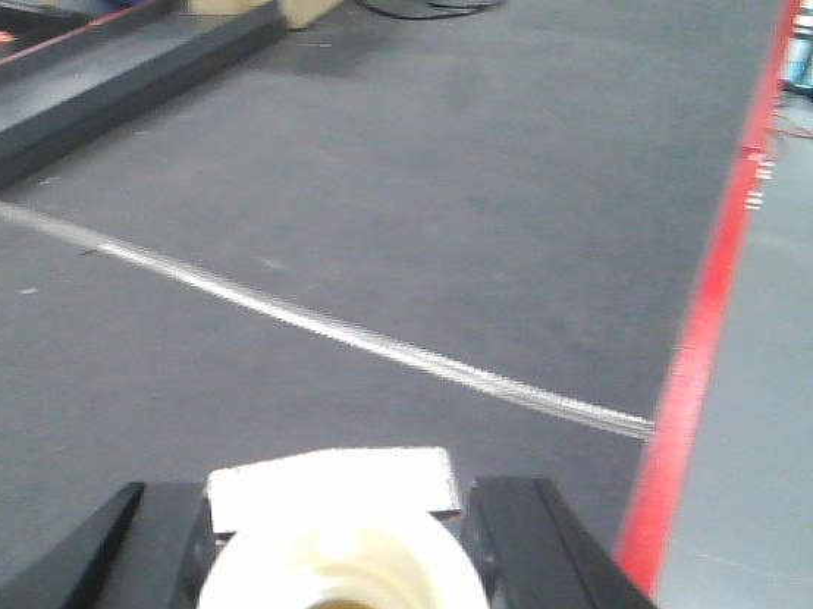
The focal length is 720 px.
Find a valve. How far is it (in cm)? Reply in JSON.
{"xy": [341, 587], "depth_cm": 19.2}
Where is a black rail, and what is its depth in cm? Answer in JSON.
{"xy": [35, 118], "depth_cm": 99.3}
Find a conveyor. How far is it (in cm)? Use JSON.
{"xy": [388, 191], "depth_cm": 94.9}
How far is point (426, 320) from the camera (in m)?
0.754
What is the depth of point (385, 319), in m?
0.758
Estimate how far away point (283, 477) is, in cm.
22.7
